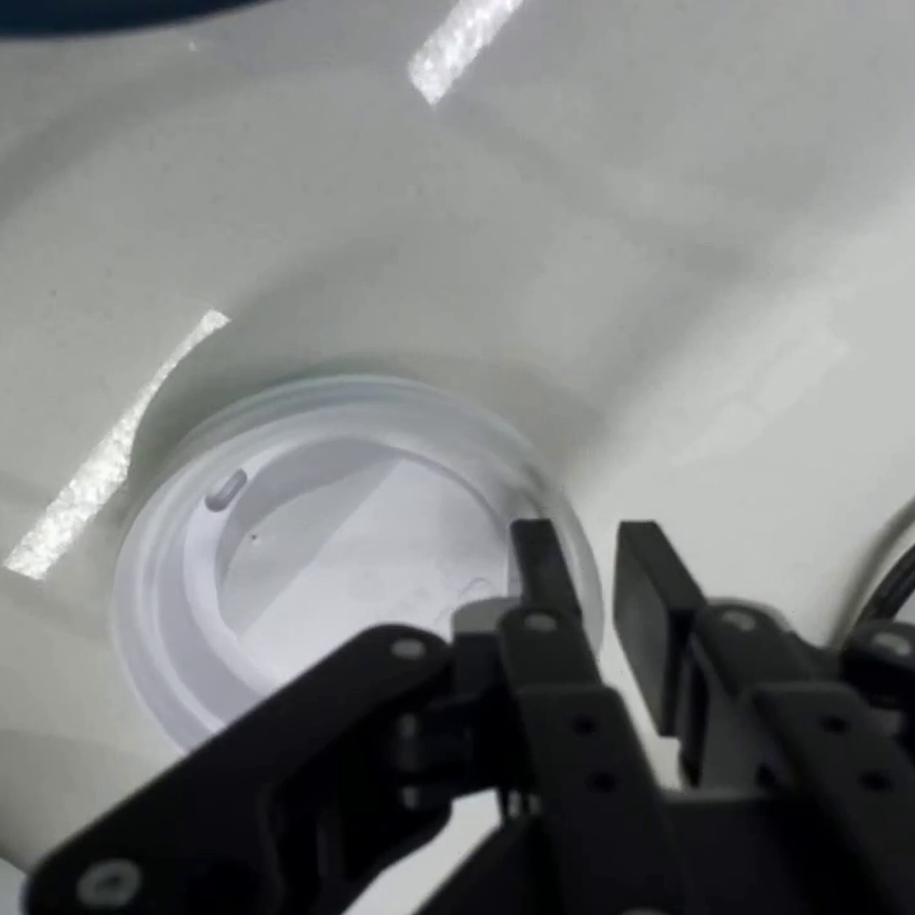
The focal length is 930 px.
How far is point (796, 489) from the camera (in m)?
0.231
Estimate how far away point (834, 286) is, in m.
0.201
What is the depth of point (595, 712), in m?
0.099
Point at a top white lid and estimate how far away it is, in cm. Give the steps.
Position in the image: (203, 561)
Opposite edges: (114, 603), (535, 476)
Apparent size = sqrt((535 - 114)**2 + (603 - 476)**2) = 440 px
Actual size ~ 9.3 cm
Distance from the camera = focal length * actual size / apparent size = 930 * 9.3 / 440 = 19.7 cm
